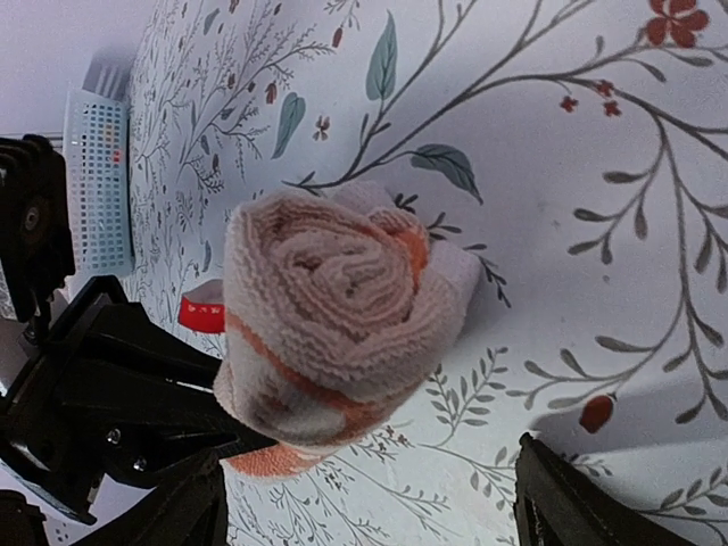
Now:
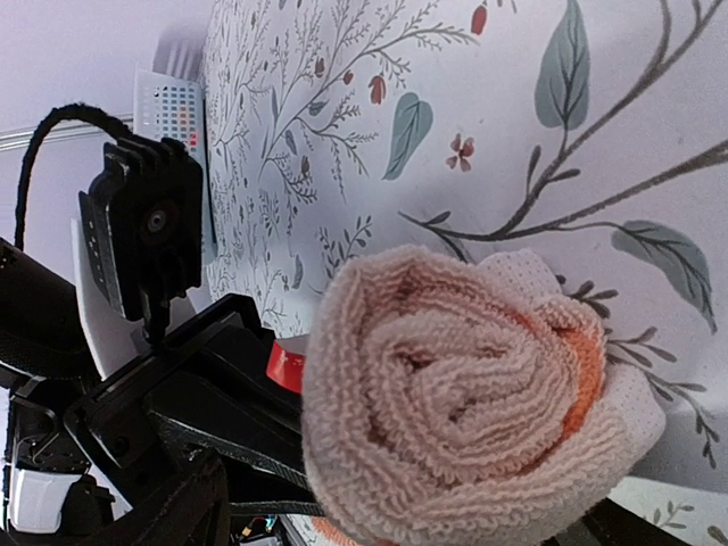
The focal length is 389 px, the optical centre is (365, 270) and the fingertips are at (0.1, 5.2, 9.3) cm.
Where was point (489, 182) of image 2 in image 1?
[338, 144]
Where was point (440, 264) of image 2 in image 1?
[302, 200]
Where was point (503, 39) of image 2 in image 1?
[350, 48]
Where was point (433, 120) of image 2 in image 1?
[306, 109]
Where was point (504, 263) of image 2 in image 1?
[346, 190]
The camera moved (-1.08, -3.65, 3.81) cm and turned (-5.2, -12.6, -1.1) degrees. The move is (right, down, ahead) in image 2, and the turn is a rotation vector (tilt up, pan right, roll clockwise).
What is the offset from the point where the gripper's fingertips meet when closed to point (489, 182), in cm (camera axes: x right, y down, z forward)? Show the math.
Same point in image 1: (338, 144)
Lens distortion: small
Without the rotation = (338, 144) rotated by (5.2, 12.6, 1.1) degrees = (428, 102)
Disparity in y = 102 - 182 = -80 px
Pixels from centre = 102 - 270 = -168 px
Depth = (focal length × move down - pixels from centre × move ahead) / disparity = (389 × (-3.65) - (-168) × 3.81) / (-80) = (-1419.85 - (-640.08)) / (-80) = -779.77 / (-80) = 9.7 cm
Right of the camera ≈ 3.3 cm
Down from the camera ≈ -2.3 cm
From the fingertips = (right, down, depth) - fingertips = (3.3, -2.3, 9.7) - (0.1, 5.2, 9.3) = (3.2, -7.5, 0.4) cm
Between the fingers? no
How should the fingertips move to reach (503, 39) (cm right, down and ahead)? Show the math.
Same point in image 1: (350, 48)
Lens distortion: too large to triangulate
Estimated depth ≈ 8.0 cm
Right of the camera ≈ 3.4 cm
Down from the camera ≈ -5.7 cm
From the fingertips = (right, down, depth) - fingertips = (3.4, -5.7, 8.0) - (0.1, 5.2, 9.3) = (3.3, -10.9, -1.3) cm
Between the fingers? no
